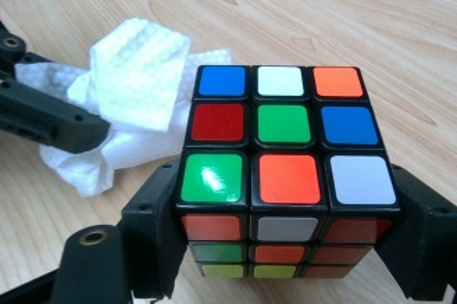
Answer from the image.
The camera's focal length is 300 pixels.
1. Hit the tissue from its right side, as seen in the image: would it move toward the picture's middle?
No.
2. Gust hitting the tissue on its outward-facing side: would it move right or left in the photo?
Right.
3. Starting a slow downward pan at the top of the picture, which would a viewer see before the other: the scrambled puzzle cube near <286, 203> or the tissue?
The tissue.
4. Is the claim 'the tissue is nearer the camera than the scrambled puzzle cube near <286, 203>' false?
Yes.
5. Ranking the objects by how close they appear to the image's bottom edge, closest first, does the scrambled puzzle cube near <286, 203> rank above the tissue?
Yes.
